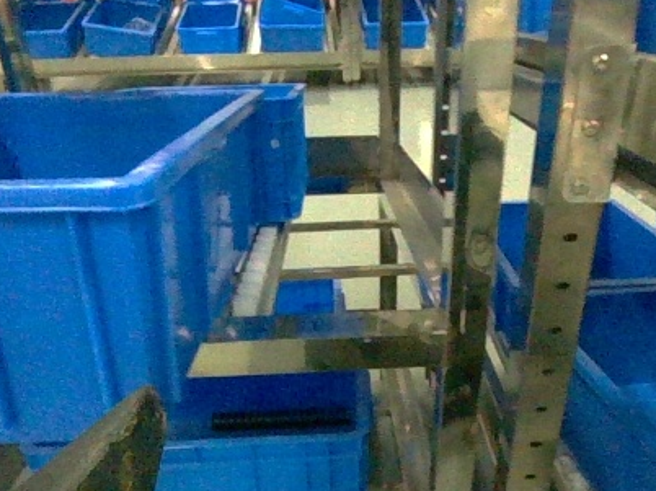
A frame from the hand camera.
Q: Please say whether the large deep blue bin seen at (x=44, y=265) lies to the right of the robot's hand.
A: no
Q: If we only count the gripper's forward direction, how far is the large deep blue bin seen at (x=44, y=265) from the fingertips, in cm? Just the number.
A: 23.5
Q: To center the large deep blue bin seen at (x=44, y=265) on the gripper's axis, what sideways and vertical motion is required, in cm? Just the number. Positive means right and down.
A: (-19.3, 11.5)
